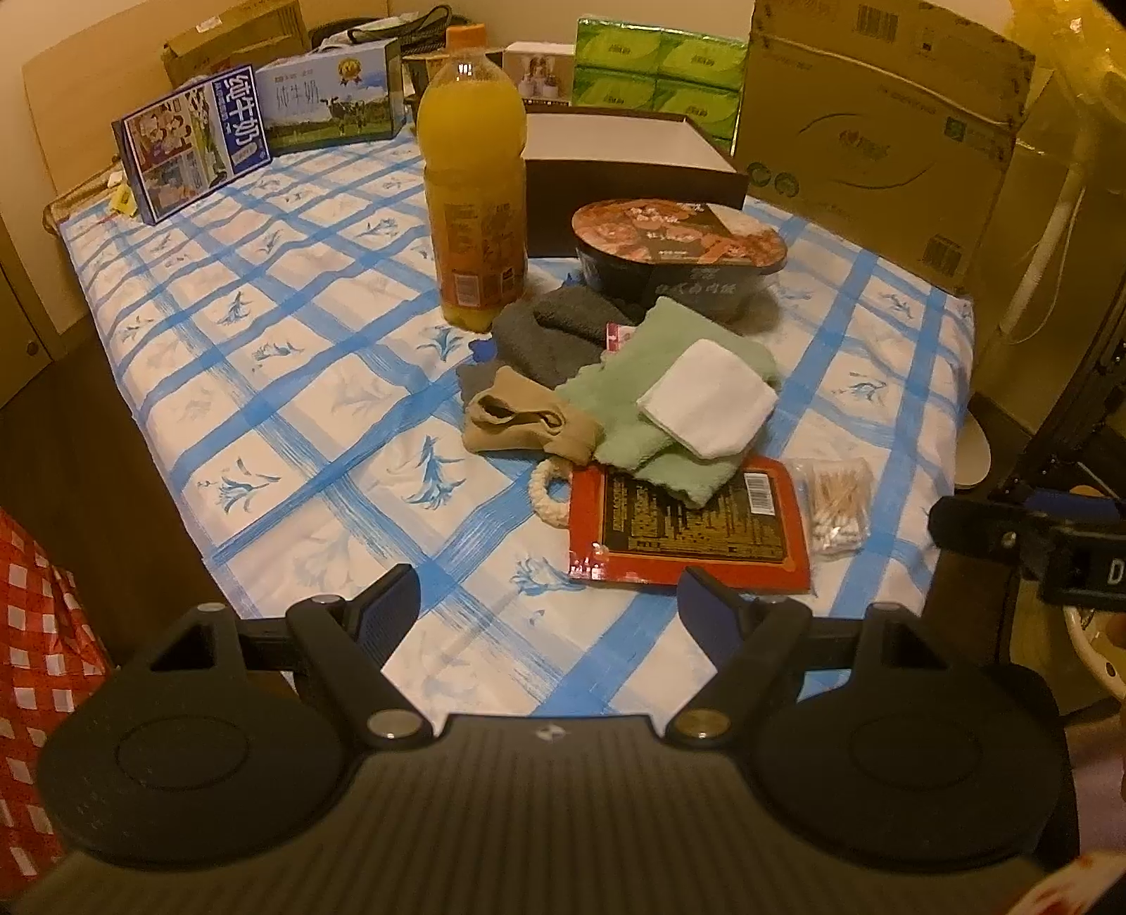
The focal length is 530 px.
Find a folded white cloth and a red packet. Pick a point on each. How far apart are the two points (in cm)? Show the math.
Folded white cloth: pixel (708, 403), depth ≈ 33.9 cm
Red packet: pixel (694, 525), depth ≈ 32.6 cm
Difference across the image ≈ 8.0 cm
Depth difference = 33.9 − 32.6 = 1.3 cm
Distance = √(difference across the image² + depth difference²) = √(8.0² + 1.3²) = 8.1 cm
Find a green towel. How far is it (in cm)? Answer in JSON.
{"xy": [610, 393], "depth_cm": 36.5}
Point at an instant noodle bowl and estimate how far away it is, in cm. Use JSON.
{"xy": [676, 247], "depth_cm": 42.2}
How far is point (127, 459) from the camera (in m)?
1.029
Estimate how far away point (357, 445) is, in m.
0.382
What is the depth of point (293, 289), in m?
0.517
